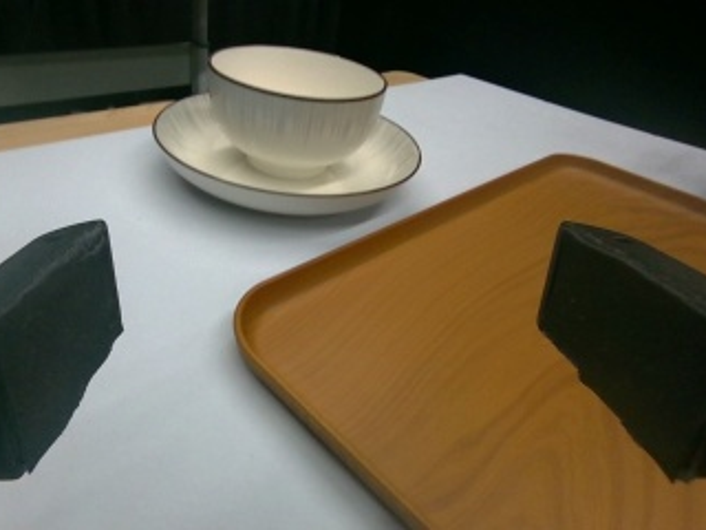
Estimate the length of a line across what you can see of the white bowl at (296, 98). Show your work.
Real size ≈ 9.9 cm
Edge pixels: (215, 112), (378, 112)
Size in the image = 378 - 215 = 163 px
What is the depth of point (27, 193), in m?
0.285
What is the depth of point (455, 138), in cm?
45.5
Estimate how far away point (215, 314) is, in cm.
21.7
